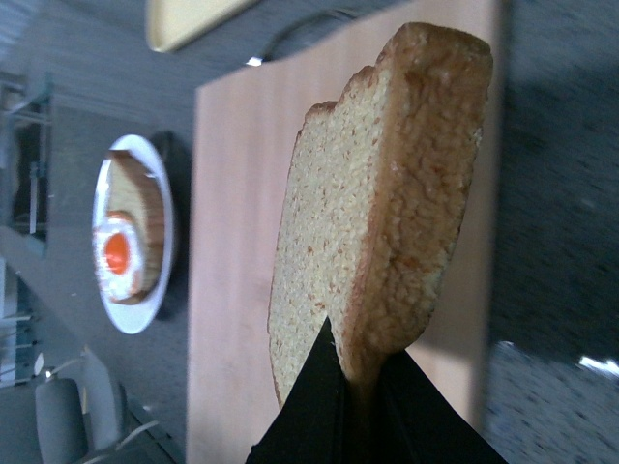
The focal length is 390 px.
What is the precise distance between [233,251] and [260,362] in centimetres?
8.6

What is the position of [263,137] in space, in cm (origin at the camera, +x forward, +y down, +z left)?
(27.6, -7.1, 3.3)

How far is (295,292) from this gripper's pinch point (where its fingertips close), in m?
0.03

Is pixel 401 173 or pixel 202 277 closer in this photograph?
pixel 401 173

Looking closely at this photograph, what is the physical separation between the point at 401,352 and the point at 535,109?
0.451ft

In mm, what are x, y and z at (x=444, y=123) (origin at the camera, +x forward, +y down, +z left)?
(66, -20, -23)

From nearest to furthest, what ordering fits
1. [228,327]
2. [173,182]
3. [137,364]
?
1. [228,327]
2. [173,182]
3. [137,364]

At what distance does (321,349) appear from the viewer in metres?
0.08

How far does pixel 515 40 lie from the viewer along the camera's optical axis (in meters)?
0.17

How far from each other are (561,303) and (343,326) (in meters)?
0.12

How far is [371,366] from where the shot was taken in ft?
0.24

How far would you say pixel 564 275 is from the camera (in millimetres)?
154

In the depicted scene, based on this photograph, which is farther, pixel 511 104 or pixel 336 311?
pixel 511 104

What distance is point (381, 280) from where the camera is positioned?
0.229ft

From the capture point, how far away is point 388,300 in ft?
0.23

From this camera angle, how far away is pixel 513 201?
167 mm

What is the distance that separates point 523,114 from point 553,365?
10.6 cm

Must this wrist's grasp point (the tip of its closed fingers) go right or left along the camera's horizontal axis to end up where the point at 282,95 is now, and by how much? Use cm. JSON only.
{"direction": "left", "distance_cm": 2.6}

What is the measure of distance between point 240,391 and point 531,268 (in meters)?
0.22

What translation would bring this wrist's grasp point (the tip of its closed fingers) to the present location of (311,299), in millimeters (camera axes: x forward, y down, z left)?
(5, -6, 7)

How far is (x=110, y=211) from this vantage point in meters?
0.40

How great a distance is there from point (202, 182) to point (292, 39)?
0.14 metres

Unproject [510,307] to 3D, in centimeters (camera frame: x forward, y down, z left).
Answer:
(16.8, 3.1, -8.8)

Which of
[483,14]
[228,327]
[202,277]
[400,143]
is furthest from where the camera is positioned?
[202,277]

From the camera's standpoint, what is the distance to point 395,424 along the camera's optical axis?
65 mm

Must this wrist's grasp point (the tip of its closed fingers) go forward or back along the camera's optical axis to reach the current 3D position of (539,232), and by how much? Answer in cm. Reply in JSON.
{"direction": "forward", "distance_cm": 6.0}

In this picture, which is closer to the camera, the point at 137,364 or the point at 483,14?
the point at 483,14
